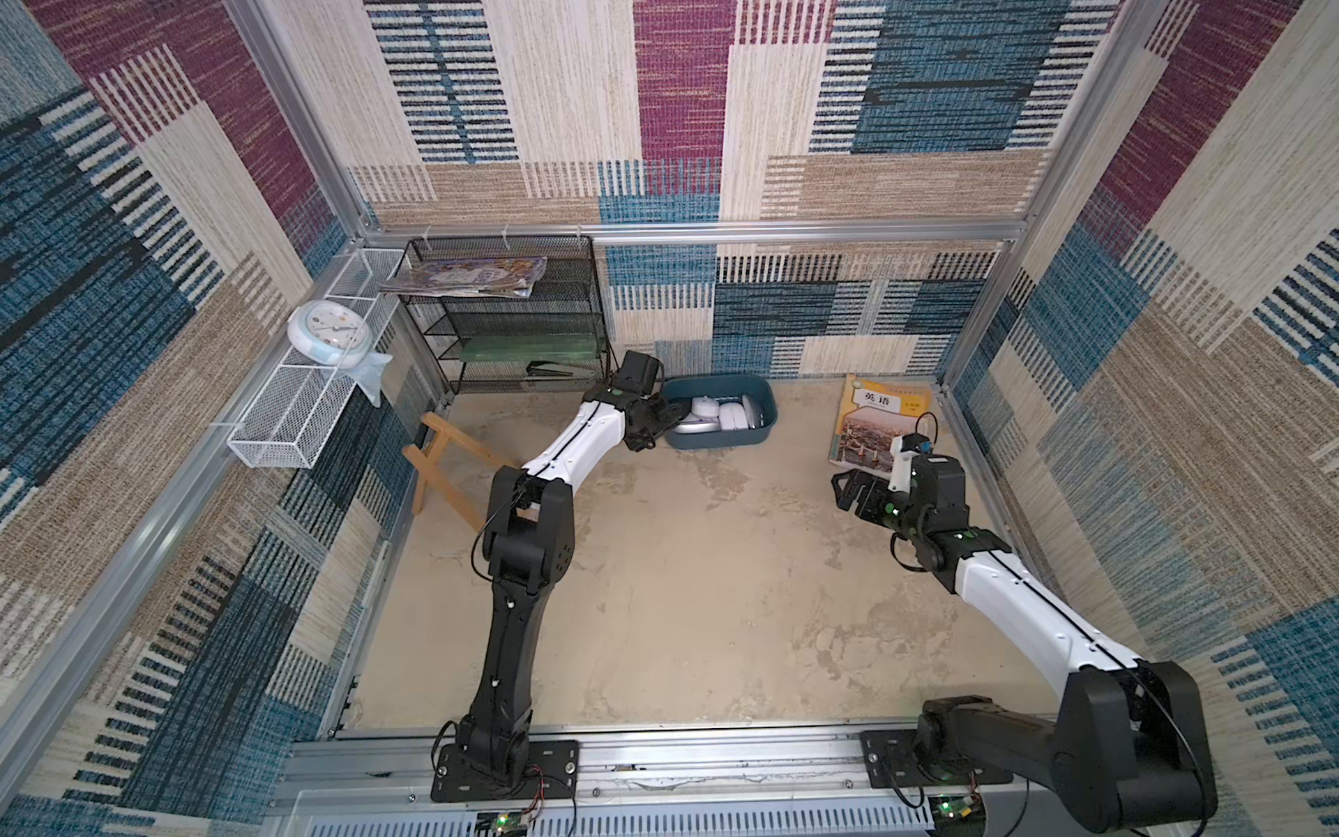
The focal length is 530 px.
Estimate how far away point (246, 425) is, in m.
0.652
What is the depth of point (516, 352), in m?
0.998
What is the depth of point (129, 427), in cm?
54.9
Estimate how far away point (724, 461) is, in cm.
109.3
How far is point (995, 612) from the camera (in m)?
0.553
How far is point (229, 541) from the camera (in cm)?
67.0
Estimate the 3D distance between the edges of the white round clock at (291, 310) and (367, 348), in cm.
10.3
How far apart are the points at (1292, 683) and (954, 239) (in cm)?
78.0
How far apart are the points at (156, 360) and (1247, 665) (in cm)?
128.8
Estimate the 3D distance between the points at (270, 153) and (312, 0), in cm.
20.5
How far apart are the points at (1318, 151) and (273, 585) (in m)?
1.333
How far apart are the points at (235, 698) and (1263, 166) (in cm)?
137.8
